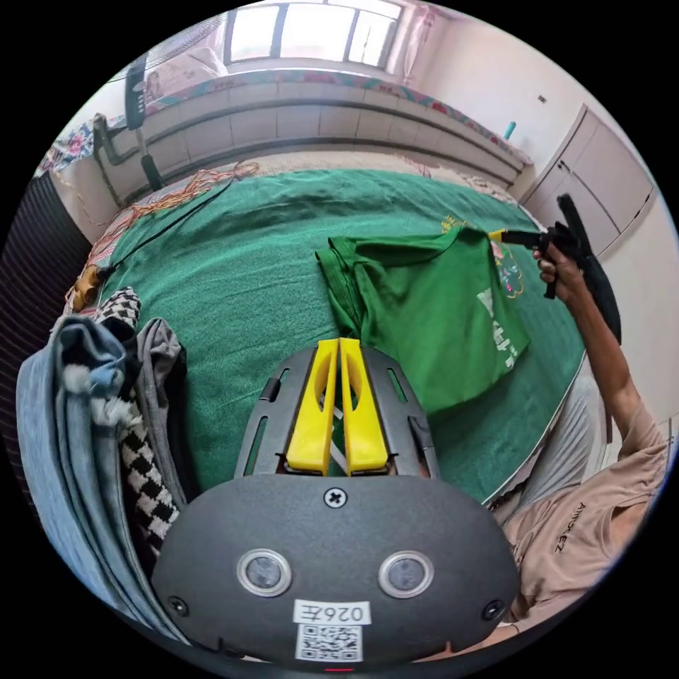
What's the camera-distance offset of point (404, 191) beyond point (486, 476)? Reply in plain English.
The range offset of point (404, 191) beyond point (486, 476) is 27.9 centimeters.
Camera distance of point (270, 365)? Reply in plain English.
The camera depth at point (270, 365) is 32.6 centimeters.
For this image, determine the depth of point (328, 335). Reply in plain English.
From the lens, point (328, 335) is about 35.7 centimeters away.
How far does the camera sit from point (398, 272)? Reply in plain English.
Seen from the camera, point (398, 272) lies at a depth of 40.4 centimeters.
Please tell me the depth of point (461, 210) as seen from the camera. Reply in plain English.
The z-distance from the camera to point (461, 210) is 62.7 centimeters.
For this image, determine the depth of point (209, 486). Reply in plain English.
The camera depth at point (209, 486) is 23.3 centimeters.
